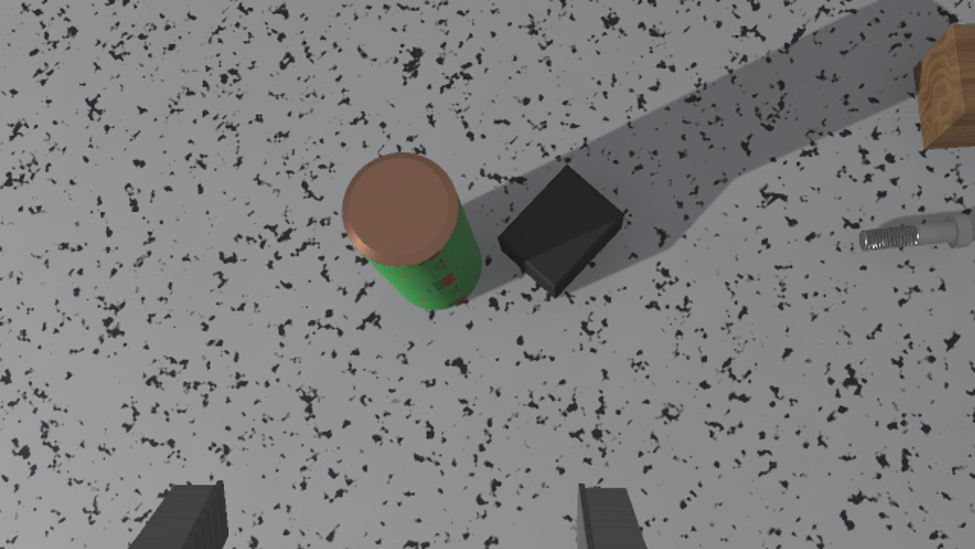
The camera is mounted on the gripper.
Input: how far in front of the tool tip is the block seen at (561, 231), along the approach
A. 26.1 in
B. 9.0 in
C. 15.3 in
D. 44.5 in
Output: C
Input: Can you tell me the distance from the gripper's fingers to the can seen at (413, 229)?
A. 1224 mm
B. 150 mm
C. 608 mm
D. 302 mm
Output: D
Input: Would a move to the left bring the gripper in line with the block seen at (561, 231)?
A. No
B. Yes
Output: A
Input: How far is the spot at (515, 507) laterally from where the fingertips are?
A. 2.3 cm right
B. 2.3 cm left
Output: A
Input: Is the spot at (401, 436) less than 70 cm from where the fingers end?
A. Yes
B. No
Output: A
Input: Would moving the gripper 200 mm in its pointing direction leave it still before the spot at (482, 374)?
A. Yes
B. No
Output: A
